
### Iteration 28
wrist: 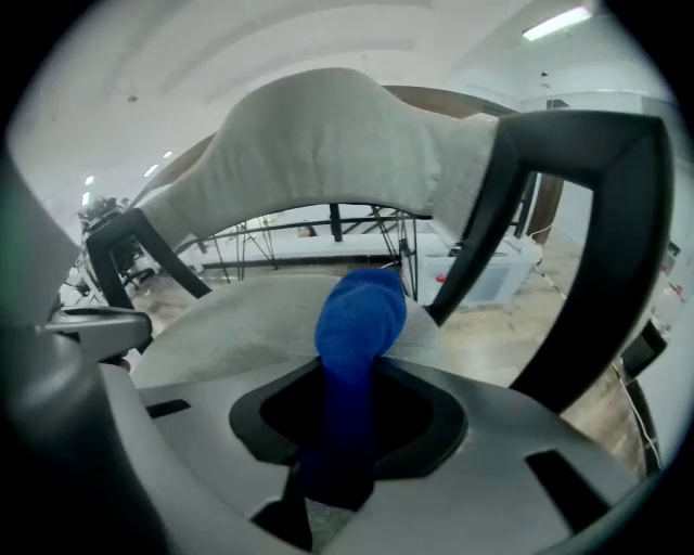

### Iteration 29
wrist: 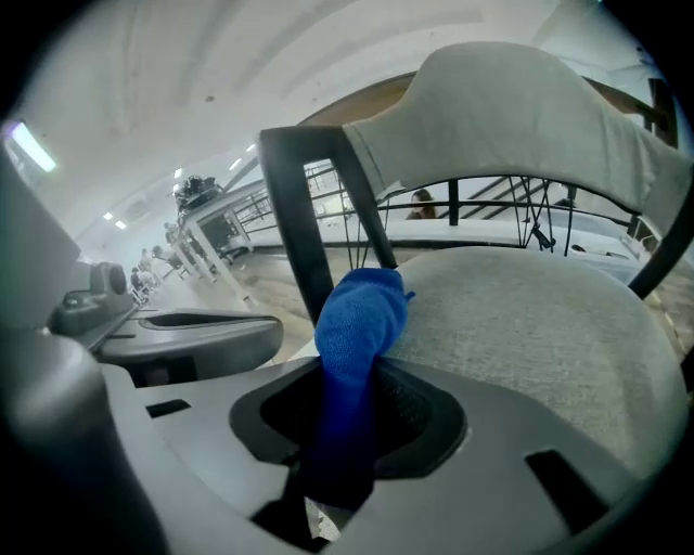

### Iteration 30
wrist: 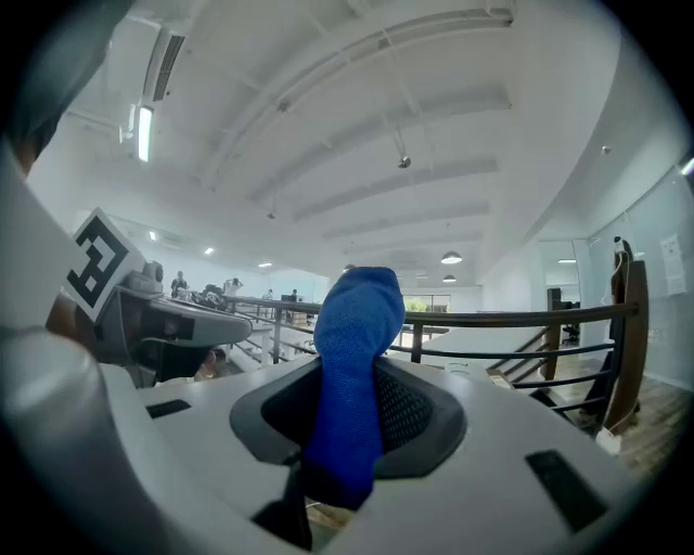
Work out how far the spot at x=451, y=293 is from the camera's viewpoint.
The camera is 540.4cm from the spot at x=451, y=293.
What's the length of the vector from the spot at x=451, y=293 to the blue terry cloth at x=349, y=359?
653.6cm
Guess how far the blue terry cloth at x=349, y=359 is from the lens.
Approximately 8.6cm.
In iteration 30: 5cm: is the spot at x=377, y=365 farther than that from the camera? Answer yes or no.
Yes
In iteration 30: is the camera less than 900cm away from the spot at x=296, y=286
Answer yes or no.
Yes
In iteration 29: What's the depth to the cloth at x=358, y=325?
Estimated at 10.0cm.
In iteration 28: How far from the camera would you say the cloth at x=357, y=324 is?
Somewhere near 10.1cm.
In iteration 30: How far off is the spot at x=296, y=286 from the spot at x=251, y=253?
Just about 191.4cm.
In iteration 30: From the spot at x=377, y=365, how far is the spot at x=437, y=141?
Around 329.4cm, point to point.
